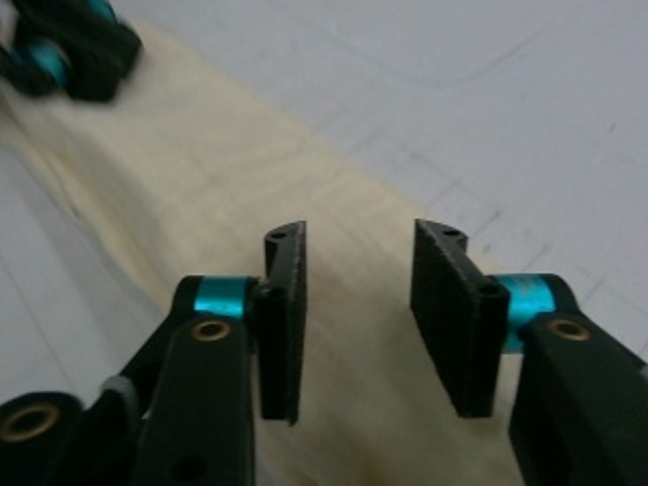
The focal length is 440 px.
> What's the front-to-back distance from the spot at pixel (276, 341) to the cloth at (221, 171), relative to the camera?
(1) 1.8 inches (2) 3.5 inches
2
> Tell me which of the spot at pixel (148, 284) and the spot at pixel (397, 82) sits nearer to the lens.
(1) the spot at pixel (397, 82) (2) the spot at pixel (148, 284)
2
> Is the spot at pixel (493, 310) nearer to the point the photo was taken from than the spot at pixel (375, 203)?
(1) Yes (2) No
1
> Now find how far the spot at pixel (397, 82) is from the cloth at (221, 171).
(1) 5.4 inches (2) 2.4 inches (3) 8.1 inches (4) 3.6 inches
4
